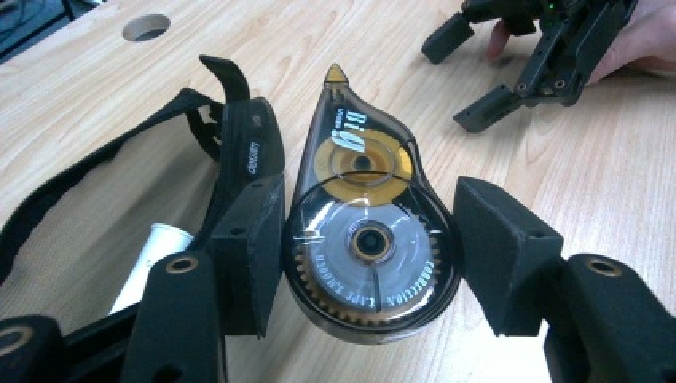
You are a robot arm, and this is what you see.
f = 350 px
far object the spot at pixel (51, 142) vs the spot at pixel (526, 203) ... the spot at pixel (51, 142)
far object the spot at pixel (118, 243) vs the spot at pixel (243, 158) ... the spot at pixel (118, 243)
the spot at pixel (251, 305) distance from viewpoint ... 7.5 cm
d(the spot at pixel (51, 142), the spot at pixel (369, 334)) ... 31.6 cm
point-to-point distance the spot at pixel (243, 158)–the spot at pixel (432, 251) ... 10.9 cm
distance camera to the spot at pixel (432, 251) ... 9.2 cm
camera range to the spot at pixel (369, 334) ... 8.4 cm
